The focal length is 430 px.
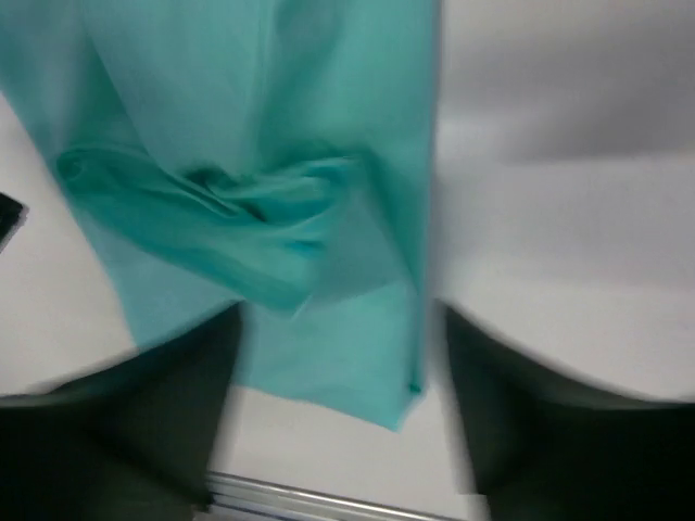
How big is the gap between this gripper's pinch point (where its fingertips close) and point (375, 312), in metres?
0.110

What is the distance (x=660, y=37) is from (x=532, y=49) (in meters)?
0.041

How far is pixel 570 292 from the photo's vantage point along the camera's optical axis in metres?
0.213

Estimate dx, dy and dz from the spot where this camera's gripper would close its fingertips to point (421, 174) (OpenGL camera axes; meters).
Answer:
(0.036, 0.057, -0.048)

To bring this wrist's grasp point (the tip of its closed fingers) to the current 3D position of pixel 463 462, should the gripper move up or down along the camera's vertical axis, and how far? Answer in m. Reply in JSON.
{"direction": "down", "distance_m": 0.031}

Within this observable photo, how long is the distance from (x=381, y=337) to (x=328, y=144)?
0.416 feet

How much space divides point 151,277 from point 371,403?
0.182 meters

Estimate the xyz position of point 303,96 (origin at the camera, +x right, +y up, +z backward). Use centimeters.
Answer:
(-2.4, 7.3, -19.1)

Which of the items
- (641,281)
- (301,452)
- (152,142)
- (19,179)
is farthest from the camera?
(301,452)

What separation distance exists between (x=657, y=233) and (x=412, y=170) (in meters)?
0.110

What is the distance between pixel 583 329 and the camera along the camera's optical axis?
22.4cm

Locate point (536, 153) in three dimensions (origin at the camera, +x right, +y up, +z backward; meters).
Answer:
(0.076, 0.044, -0.179)

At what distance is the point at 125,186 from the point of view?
0.813ft

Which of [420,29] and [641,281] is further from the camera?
[641,281]

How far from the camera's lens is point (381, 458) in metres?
0.358

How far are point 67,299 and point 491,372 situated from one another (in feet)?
1.235

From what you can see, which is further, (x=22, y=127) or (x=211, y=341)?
(x=22, y=127)

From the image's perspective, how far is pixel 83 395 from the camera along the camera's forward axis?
66mm

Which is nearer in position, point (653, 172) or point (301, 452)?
point (653, 172)

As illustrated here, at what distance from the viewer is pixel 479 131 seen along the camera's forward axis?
0.181 m

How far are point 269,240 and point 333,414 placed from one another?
0.172 metres

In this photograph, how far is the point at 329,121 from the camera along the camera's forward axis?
0.641 ft

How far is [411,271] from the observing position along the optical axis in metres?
0.232

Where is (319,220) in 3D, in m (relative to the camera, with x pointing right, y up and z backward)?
(-0.019, 0.019, -0.217)

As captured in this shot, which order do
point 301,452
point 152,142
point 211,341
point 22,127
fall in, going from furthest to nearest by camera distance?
point 301,452 → point 22,127 → point 152,142 → point 211,341

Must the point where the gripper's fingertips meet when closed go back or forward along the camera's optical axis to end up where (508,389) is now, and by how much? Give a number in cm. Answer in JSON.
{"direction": "back", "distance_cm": 7.5}

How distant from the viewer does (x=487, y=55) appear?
0.163 metres
